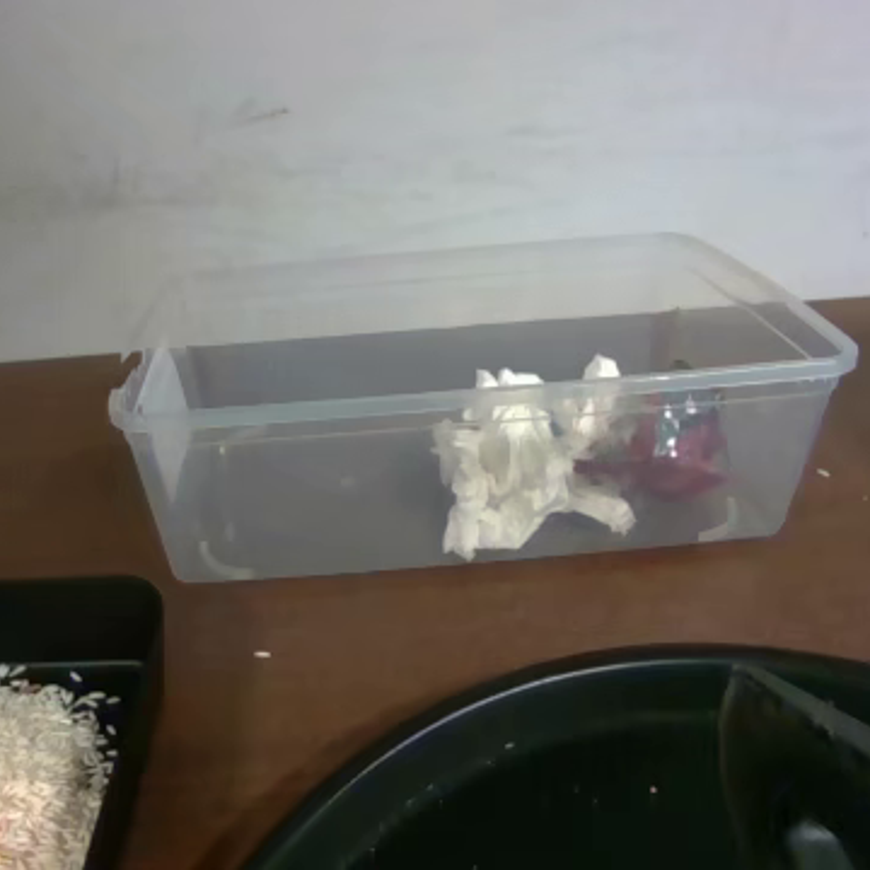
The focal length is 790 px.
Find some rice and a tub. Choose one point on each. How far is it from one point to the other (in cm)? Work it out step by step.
Rice: pixel (27, 750), depth ≈ 28.2 cm
Tub: pixel (293, 460), depth ≈ 32.3 cm
Gap in the image plane ≈ 14.0 cm
Depth gap = 32.3 - 28.2 = 4.1 cm
Total distance = sqrt(gap in the image plane^2 + depth gap^2) = sqrt(14.0^2 + 4.1^2) = 14.6 cm
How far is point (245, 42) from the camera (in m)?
0.52
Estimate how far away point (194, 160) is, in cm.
55.1
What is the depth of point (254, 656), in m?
0.33
